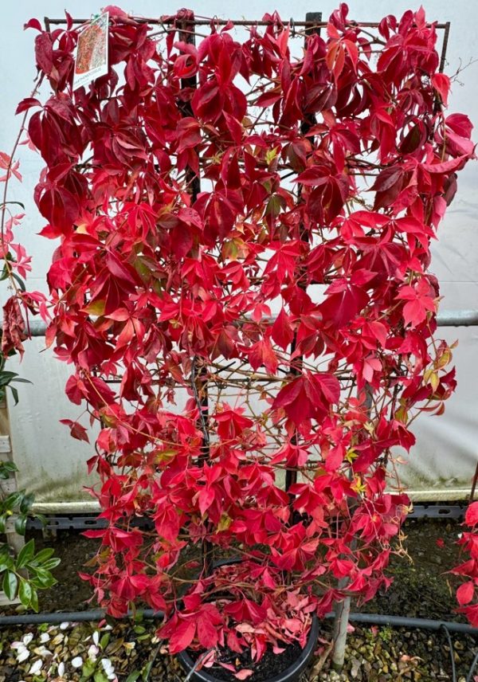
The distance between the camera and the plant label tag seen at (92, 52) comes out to 4.8 ft.
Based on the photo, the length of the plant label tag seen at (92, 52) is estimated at 0.5 ft.
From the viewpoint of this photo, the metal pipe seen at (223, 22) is 5.3 ft away.
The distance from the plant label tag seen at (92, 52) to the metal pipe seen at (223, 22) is 1.1 ft.
